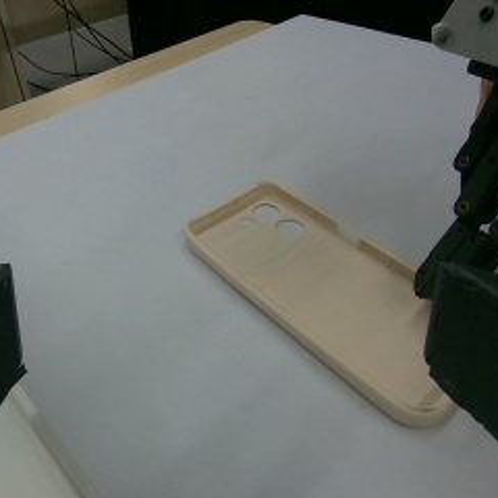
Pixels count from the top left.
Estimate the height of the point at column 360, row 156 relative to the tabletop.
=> 0 centimetres
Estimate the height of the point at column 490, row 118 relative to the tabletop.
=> 9 centimetres
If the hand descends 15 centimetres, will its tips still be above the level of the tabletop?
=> No
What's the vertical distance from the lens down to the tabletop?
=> 19 centimetres
